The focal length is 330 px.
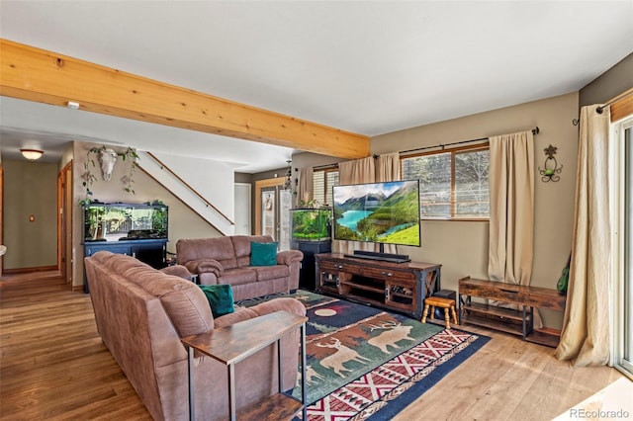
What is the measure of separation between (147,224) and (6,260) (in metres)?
3.76

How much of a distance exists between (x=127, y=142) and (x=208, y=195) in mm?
2107

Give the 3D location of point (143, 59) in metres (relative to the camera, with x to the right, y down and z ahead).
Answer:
(-1.36, -1.19, 2.58)

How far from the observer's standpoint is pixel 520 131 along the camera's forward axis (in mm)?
3686

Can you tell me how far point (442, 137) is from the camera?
4.37 m

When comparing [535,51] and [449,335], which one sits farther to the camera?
[449,335]

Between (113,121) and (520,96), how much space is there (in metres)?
4.95

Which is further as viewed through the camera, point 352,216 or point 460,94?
point 352,216

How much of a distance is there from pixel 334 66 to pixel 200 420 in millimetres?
2695

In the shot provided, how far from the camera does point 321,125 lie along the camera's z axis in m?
4.59

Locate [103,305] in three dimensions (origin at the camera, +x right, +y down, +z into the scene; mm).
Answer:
(-1765, 790, 2707)

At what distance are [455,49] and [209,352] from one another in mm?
2607

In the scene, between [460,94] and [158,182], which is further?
[158,182]

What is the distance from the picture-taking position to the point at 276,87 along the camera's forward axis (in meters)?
3.17

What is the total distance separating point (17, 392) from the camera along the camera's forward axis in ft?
7.77

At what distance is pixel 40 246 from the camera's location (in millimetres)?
7449

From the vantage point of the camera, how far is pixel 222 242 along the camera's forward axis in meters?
5.33

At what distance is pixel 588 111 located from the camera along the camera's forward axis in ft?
9.25

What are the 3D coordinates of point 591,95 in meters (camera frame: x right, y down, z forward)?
(2.58, -1.08, 3.06)

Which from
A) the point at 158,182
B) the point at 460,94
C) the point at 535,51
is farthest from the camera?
the point at 158,182

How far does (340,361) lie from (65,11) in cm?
315

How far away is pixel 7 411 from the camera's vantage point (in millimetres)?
2146

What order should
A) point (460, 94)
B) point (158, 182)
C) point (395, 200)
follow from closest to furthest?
point (460, 94)
point (395, 200)
point (158, 182)
